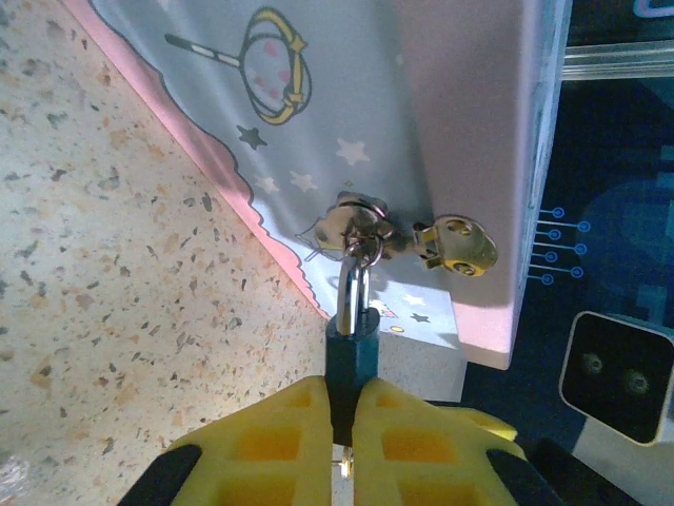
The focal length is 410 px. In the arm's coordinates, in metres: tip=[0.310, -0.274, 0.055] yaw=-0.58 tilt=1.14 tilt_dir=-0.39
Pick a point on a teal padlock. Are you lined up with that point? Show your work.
Teal padlock: at (351, 354)
Going straight down, the gripper lands at: (197, 357)
Error right in the picture ≈ -0.005 m (measured in the arm's xy plane; from this camera angle, the point appears right of the landing spot)
Error up in the picture ≈ 0.016 m
Picture right, in the arm's axes = (cos(yaw), sin(yaw)) = (cos(-0.58), sin(-0.58)) = (0.836, -0.548)
Picture up, in the arm's axes = (-sin(yaw), cos(yaw)) = (0.548, 0.836)
Move = error right × picture right + error up × picture up = -0.005 × (0.836, -0.548) + 0.016 × (0.548, 0.836) = (0.005, 0.016) m
Target = tip + move = (0.310, -0.274) + (0.005, 0.016) = (0.315, -0.258) m
Length of the move = √(0.005² + 0.016²) = 0.017 m
Lined up (within 0.02 m)? 0.017 < 0.02, so yes
